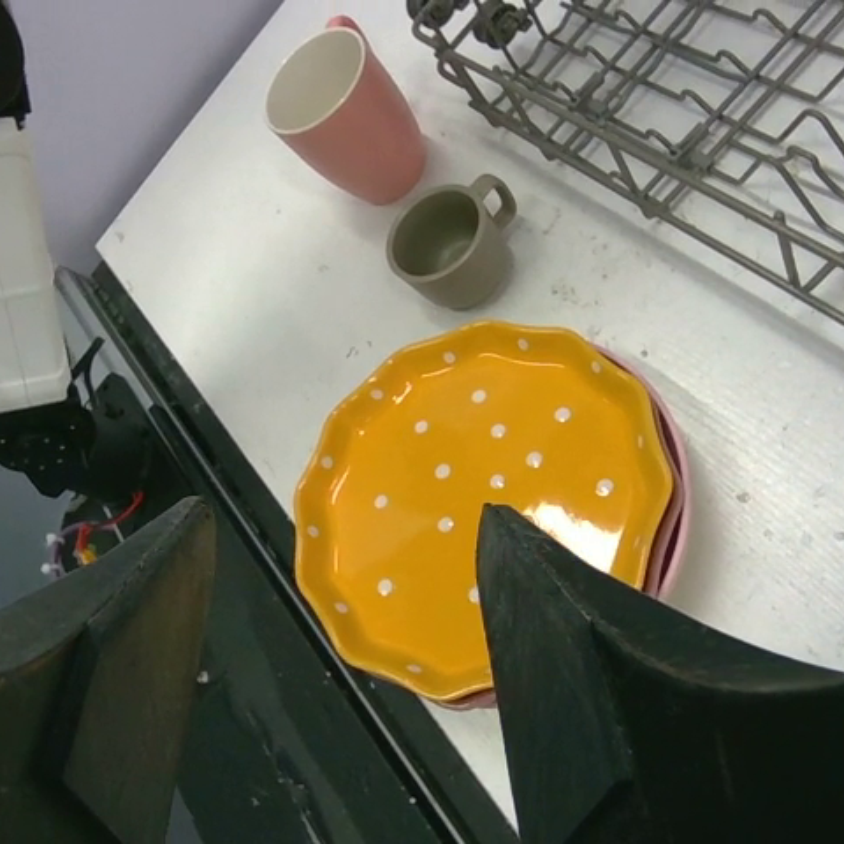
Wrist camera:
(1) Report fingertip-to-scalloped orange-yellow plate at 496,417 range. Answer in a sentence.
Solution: I estimate 26.6 cm.
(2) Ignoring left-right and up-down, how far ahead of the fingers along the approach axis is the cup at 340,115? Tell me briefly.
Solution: About 36.6 cm along the axis.
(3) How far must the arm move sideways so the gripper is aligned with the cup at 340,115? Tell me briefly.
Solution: Should be 0.8 cm to the left.
